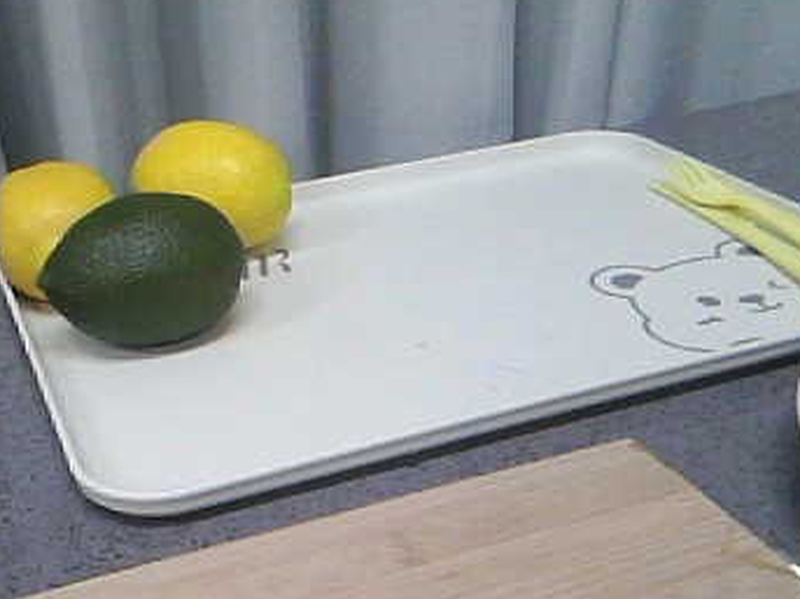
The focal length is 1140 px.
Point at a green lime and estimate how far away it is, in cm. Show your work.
Pixel: (145, 271)
Endpoints: (43, 270), (241, 270)
Span in the image = 241 − 43 = 198 px
Actual span ≈ 8.2 cm
Depth = focal length × actual span ÷ span in the image = 1140 × 8.2 ÷ 198 = 47.2 cm
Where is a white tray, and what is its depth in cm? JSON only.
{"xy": [451, 297], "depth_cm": 52.7}
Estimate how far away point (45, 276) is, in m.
0.476
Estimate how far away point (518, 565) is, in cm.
34.0
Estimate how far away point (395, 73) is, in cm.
67.6
